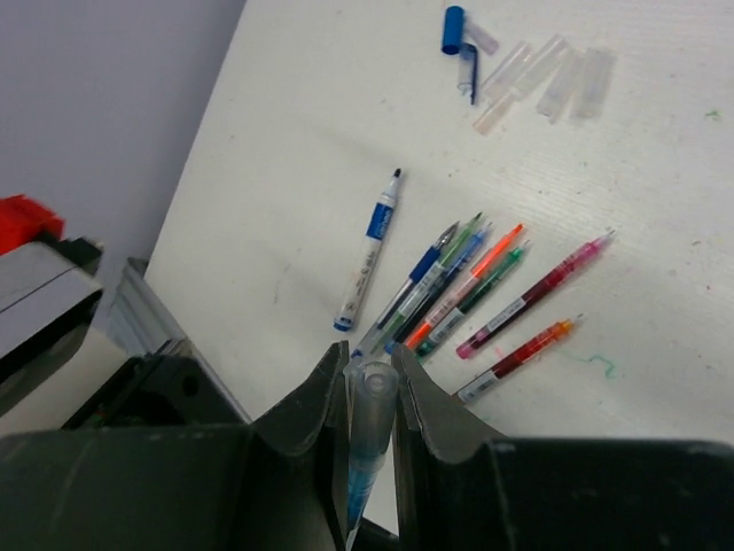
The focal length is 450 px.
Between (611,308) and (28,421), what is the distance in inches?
10.74

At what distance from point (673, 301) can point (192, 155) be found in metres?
0.55

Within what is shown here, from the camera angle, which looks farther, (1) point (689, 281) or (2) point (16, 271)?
(1) point (689, 281)

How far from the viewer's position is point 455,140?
0.34 metres

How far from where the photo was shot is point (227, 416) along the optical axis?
0.18m

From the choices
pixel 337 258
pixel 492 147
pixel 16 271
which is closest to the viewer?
pixel 16 271

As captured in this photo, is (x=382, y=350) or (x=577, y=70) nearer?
(x=577, y=70)

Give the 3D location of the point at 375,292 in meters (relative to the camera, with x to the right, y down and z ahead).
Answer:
(-0.001, 0.008, 0.366)

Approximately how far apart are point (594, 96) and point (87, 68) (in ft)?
1.73

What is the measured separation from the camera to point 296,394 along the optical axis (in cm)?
10.1

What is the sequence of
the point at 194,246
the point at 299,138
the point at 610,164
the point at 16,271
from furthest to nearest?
1. the point at 194,246
2. the point at 299,138
3. the point at 610,164
4. the point at 16,271

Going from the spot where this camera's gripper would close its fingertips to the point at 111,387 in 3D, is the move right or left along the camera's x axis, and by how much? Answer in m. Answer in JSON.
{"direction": "left", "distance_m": 0.096}

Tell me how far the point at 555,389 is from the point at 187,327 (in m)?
0.42

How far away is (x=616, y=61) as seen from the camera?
0.27 m

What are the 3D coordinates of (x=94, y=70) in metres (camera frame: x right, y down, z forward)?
(-0.320, -0.241, 0.506)

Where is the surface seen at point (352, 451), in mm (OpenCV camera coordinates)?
(-6, 45, 121)

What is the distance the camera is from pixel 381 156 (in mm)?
380

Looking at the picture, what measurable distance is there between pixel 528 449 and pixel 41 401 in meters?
0.16

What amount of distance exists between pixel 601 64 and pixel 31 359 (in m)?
0.32

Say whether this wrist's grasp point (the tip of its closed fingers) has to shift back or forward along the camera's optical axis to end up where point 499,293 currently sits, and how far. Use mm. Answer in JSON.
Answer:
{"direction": "forward", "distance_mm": 152}

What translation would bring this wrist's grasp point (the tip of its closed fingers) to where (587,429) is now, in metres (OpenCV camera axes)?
(0.124, 0.067, 0.110)

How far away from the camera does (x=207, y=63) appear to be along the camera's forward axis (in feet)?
1.90

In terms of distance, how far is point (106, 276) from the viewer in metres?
0.63

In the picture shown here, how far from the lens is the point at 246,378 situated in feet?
1.49

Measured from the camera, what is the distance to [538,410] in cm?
27.7

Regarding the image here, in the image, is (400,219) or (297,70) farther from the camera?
(297,70)

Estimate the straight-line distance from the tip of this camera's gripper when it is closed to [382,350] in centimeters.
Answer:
20.5
